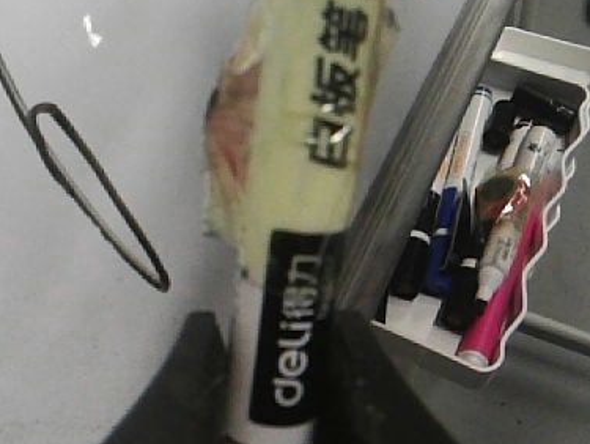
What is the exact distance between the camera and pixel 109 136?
0.673 feet

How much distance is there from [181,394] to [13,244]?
11.2 centimetres

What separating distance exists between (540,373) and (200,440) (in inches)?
45.14

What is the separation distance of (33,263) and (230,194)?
109 millimetres

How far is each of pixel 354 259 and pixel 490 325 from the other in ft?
0.580

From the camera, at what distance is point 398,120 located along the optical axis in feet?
0.909

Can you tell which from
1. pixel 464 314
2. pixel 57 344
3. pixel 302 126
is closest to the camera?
pixel 302 126

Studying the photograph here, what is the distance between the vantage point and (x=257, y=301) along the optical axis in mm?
95

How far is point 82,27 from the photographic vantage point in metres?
0.204

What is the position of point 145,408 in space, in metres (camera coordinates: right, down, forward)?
(-0.016, 0.020, 0.086)

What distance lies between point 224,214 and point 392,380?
29 millimetres

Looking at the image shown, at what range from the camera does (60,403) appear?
189mm

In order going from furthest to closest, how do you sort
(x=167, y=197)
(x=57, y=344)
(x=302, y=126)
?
1. (x=167, y=197)
2. (x=57, y=344)
3. (x=302, y=126)

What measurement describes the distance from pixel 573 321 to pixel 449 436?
1189 mm

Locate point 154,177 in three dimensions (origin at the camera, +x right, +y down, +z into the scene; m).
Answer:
(-0.039, -0.012, 0.212)

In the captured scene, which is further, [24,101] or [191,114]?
[191,114]

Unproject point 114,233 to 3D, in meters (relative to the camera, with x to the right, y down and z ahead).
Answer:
(-0.047, 0.003, 0.202)

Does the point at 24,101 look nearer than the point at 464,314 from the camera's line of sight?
Yes

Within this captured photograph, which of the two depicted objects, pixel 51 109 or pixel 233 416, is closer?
pixel 233 416

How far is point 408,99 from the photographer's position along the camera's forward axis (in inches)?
11.11

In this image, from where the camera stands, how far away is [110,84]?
20.7 cm

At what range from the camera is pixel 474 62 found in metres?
0.299

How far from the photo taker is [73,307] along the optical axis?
7.63 inches
